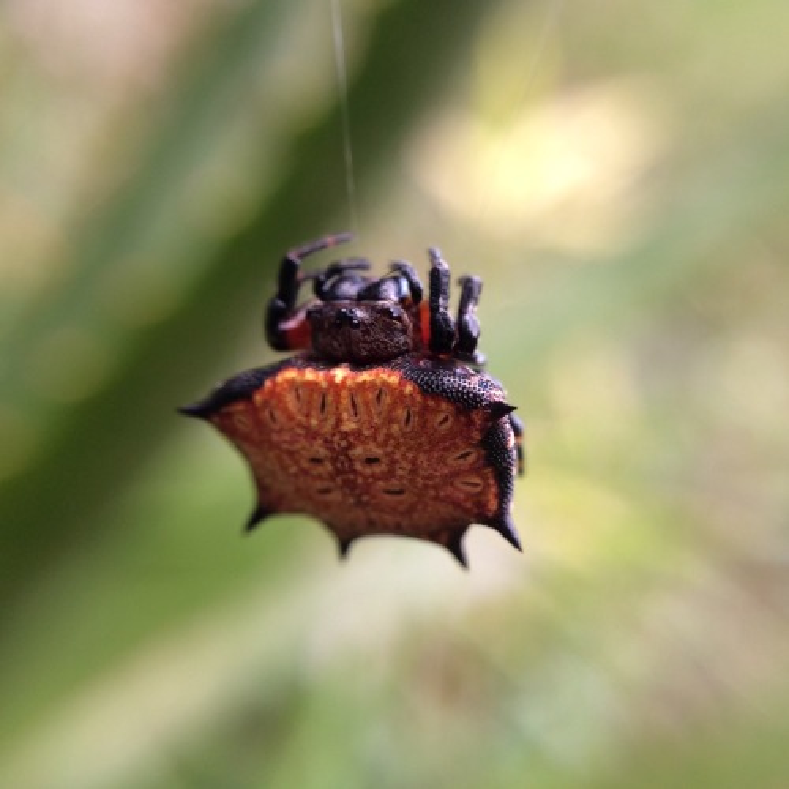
<question>distance from the surface at 3,428 to the spider at pixel 373,407? In mm, please. Leave out the unit.</question>
<answer>24</answer>
<question>How far away from the viewer does the surface at 86,381 sit? In mm, please. Leave out the unit.</question>
<answer>59</answer>
<question>What depth does the camera see the spider at pixel 373,407 at? In mm, please. Leave out the unit.</question>
<answer>40</answer>
<question>How far into the scene is the surface at 68,376, counting from the camera? In mm, please. Leave out the unit.</question>
<answer>59</answer>
<question>Could you estimate how far the surface at 10,434 is from the camera? In mm, please. Leave out the unit.</question>
<answer>59</answer>
